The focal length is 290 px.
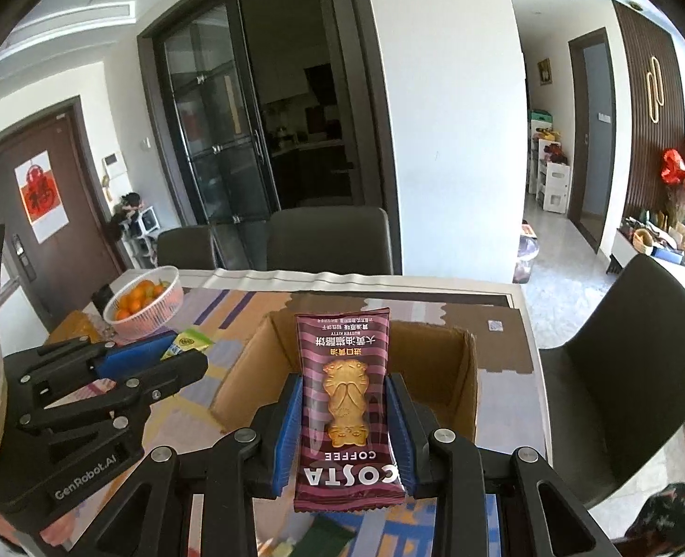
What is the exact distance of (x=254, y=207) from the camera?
1.778 meters

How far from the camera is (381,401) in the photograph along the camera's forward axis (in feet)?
0.366

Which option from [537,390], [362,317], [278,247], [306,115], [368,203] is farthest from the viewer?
[306,115]

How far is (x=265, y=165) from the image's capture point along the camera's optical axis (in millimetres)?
1536

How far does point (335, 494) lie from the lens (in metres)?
0.084

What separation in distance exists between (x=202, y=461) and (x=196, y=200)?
7.028 ft

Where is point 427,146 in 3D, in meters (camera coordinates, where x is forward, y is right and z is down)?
(1.119, 0.364, -0.580)

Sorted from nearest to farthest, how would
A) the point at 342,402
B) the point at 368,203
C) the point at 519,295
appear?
the point at 342,402, the point at 519,295, the point at 368,203

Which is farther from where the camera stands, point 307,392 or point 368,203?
point 368,203

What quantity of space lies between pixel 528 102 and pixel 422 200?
11.879 feet

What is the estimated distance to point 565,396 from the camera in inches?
19.98

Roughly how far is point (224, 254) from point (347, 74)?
154.4 centimetres

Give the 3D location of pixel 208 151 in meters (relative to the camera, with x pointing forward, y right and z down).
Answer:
(1.620, -0.878, -0.852)

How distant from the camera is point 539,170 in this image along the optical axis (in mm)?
2738

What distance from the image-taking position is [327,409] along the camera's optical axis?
4.32 inches

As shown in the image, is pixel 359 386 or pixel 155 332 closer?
pixel 359 386

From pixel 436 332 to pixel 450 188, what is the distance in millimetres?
1097

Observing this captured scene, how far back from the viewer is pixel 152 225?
1.902m

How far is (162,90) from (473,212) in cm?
210.8

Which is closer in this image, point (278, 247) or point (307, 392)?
point (307, 392)

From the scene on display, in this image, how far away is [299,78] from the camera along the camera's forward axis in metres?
2.915

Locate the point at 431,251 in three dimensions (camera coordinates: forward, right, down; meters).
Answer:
(1.395, 0.447, -0.139)

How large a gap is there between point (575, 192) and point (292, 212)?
3258 mm
